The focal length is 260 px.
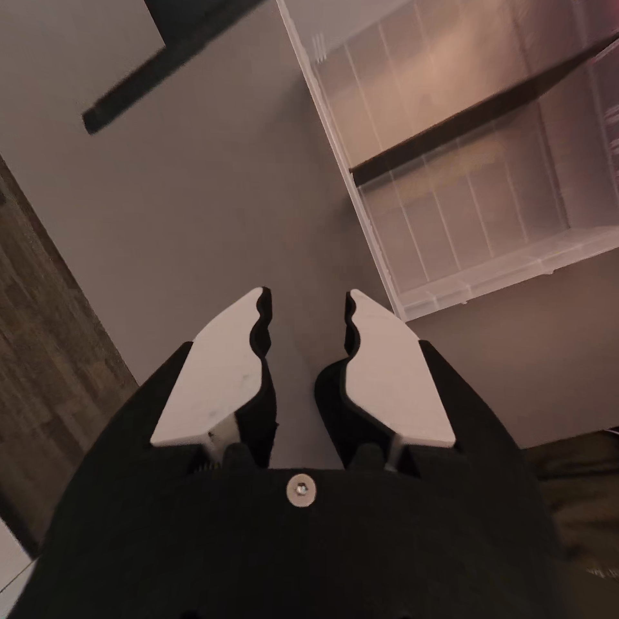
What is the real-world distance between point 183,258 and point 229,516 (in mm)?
343

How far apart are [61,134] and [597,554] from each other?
2.475 feet

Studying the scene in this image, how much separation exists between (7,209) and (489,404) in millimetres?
1932

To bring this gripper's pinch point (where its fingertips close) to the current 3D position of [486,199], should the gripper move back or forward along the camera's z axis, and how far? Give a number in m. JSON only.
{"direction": "forward", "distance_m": 0.129}

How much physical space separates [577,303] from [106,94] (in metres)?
0.58

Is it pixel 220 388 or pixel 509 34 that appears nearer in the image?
pixel 220 388

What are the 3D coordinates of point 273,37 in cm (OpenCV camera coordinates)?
(-3.7, -28.2, 27.0)

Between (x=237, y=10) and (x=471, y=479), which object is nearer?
(x=471, y=479)

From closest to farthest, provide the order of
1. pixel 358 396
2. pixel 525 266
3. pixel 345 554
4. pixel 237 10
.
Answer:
pixel 345 554 < pixel 358 396 < pixel 525 266 < pixel 237 10

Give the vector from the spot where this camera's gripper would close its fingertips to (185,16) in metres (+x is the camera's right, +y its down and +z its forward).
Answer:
(-0.132, -0.303, 0.133)

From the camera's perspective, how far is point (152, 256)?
0.34 meters

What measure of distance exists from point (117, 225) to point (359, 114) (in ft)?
1.07

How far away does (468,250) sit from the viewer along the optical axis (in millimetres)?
286

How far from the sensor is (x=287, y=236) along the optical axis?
0.31 meters

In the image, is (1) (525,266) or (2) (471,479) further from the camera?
(1) (525,266)

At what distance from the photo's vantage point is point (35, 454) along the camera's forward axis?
1.53 metres

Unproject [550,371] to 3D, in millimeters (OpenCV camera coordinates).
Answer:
(279, 72, 300)

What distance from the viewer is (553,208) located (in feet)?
0.87

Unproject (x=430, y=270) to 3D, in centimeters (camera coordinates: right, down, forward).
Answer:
(13.8, -4.5, 29.7)

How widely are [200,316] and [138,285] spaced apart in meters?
0.10

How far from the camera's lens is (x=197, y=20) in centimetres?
27.6

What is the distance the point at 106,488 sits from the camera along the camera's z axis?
5.4 cm

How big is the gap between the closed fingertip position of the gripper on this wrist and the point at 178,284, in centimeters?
26.9

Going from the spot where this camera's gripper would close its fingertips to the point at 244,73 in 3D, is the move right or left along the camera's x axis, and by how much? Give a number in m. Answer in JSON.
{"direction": "left", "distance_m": 0.069}

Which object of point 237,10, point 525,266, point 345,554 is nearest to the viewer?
point 345,554

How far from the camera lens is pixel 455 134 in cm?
25.5

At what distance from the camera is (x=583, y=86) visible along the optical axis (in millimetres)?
241
